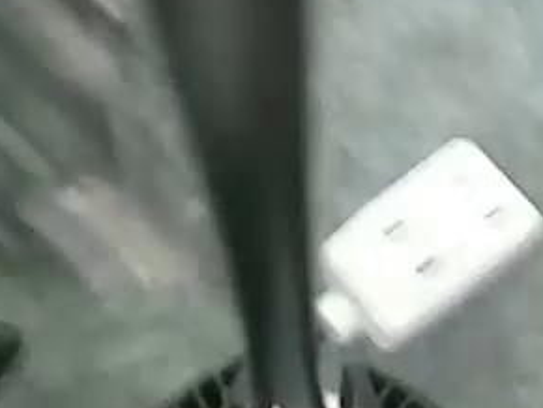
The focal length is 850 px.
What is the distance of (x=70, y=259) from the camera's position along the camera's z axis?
22.2 centimetres

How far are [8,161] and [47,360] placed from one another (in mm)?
54

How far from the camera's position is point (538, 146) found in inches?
8.99

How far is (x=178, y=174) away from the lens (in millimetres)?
228

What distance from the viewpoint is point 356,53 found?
23.8 centimetres

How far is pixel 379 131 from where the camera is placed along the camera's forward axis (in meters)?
0.231

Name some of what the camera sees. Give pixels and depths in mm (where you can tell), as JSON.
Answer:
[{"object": "white socket", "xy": [427, 246], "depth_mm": 196}, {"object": "black cord", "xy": [220, 79]}]

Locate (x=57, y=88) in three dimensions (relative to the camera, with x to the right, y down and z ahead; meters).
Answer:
(-0.057, -0.031, 0.236)

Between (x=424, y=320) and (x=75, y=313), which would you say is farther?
(x=75, y=313)

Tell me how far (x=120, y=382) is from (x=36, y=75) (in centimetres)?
8.7

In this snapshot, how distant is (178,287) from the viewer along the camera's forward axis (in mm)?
218

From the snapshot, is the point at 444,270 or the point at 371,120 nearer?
the point at 444,270

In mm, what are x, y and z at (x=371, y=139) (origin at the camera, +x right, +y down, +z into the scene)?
(27, -18, 230)

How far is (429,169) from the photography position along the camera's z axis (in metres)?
0.205

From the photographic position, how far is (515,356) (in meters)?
0.211

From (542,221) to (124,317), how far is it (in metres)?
0.107

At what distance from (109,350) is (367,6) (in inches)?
4.66
